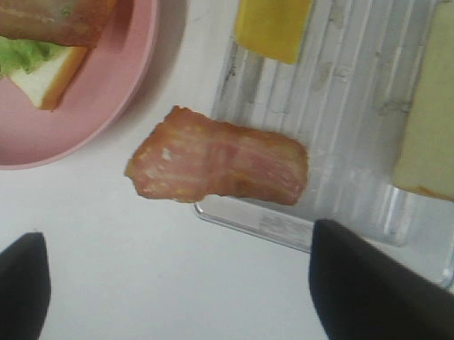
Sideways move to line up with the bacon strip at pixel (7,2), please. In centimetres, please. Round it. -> left: 10 cm
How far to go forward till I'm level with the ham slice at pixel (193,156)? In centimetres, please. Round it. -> 11 cm
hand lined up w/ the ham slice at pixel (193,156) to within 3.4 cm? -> yes
